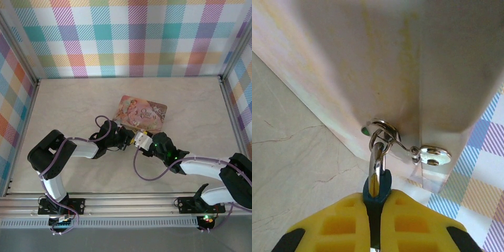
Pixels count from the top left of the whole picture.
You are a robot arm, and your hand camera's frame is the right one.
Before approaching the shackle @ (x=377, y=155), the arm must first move 0.1cm to the right and 2.8cm up.
